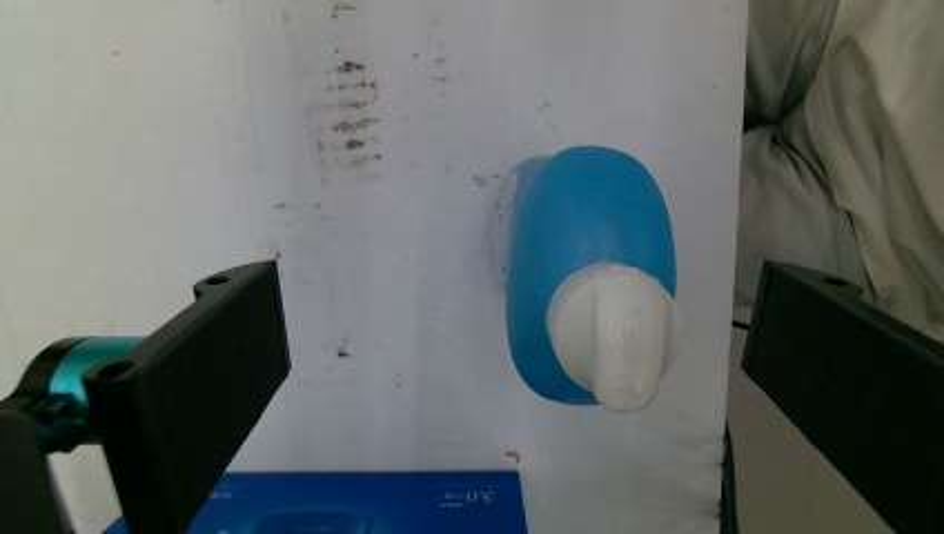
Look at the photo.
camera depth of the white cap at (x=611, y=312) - 11 cm.
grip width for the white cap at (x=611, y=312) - 3 cm.
